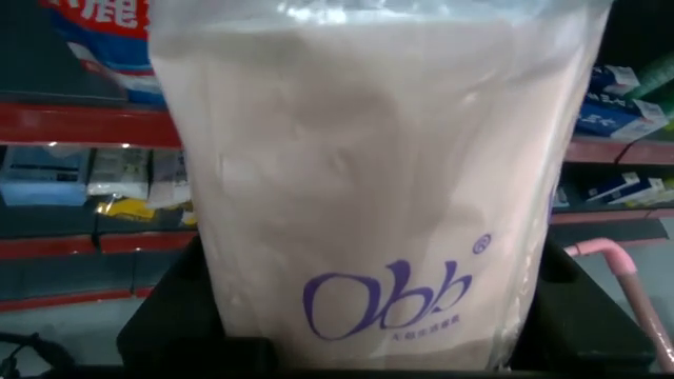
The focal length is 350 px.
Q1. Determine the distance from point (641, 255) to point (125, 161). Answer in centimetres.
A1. Around 223 centimetres

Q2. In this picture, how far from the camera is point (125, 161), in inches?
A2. Around 26 inches

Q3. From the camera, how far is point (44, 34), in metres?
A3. Around 0.32 metres

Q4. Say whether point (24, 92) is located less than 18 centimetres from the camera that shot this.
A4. No

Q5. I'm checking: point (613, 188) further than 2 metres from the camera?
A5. No

